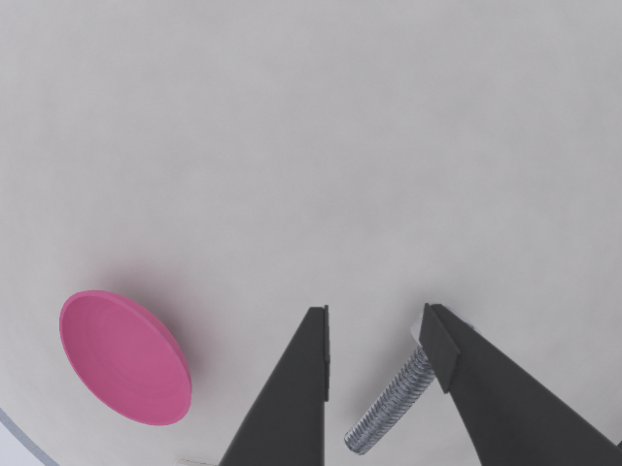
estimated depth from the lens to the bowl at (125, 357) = 17.6 cm
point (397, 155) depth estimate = 14.2 cm
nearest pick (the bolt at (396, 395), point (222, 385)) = the bolt at (396, 395)
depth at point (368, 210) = 14.9 cm
